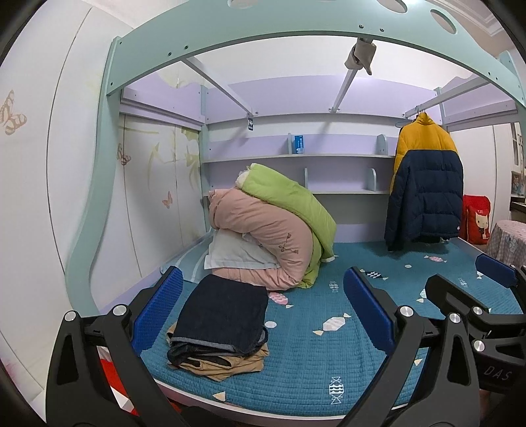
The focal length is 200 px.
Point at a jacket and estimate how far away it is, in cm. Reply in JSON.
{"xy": [426, 184], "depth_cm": 85.5}
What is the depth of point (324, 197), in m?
1.320
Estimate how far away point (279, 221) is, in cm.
85.1
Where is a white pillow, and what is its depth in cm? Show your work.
Position in the image: (230, 253)
Edges: (241, 234), (241, 268)
Span in the image = 268 − 234 = 34 px
Real span ≈ 15.9 cm
Depth = focal length × real span ÷ span in the image = 200 × 15.9 ÷ 34 = 93.5 cm
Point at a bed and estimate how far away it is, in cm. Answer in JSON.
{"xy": [329, 361], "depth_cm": 44.5}
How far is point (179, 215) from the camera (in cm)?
113.8
